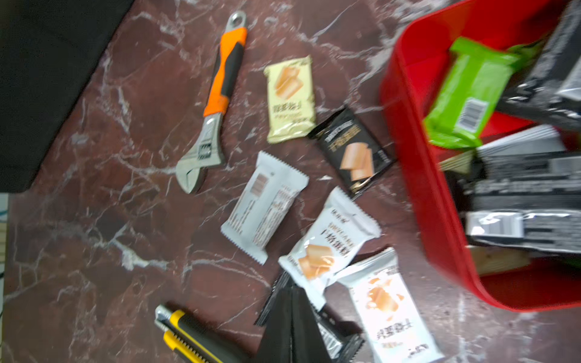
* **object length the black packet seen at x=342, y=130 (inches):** 2.7
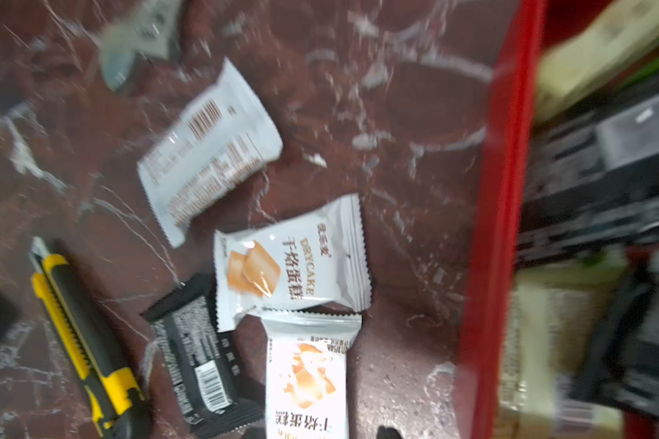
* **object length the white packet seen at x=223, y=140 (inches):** 3.5
